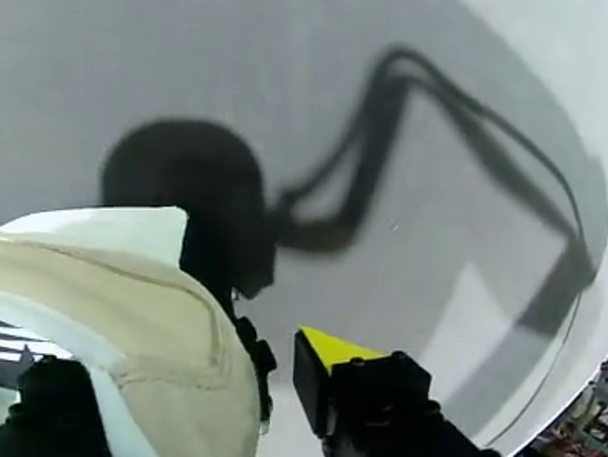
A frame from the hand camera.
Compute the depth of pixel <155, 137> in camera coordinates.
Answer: 133mm
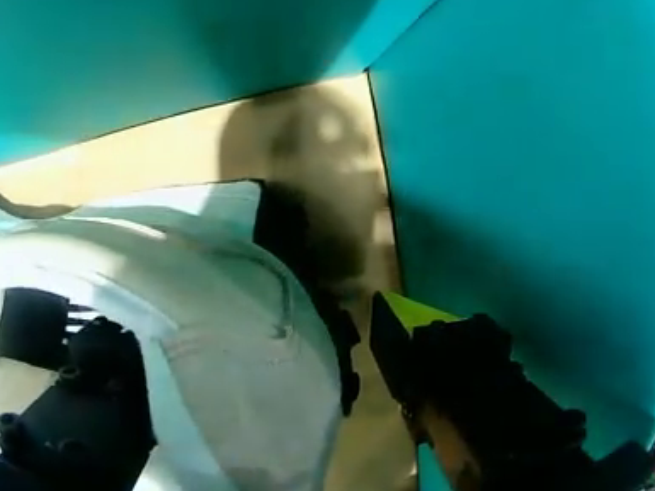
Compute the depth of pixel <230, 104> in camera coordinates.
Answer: 134mm
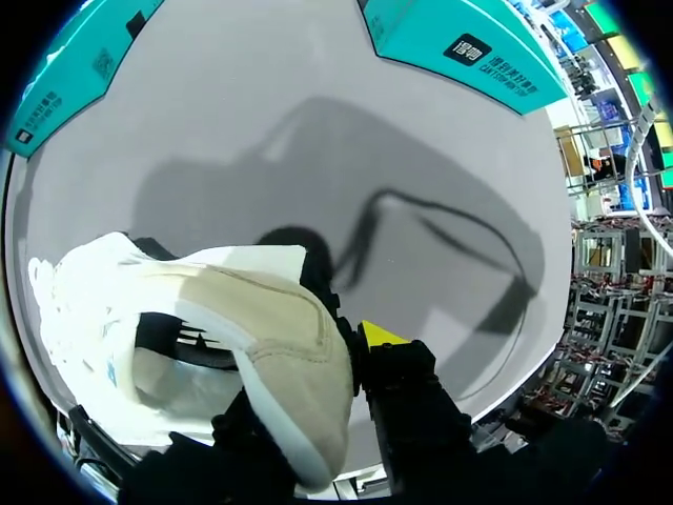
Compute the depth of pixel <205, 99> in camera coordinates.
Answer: 168mm
